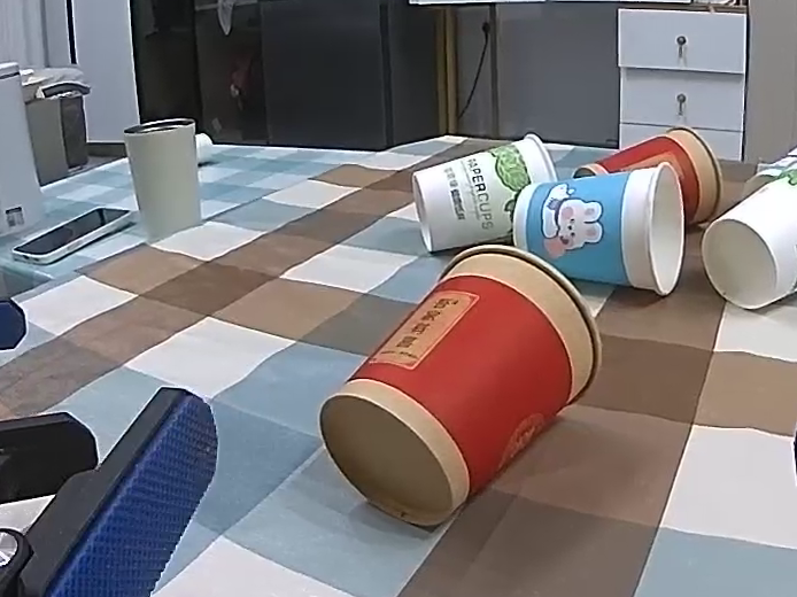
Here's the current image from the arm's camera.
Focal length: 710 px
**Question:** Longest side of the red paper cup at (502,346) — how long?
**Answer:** 10.2 centimeters

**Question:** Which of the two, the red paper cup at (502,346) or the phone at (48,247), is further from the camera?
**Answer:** The phone

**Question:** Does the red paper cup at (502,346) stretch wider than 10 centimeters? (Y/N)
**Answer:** N

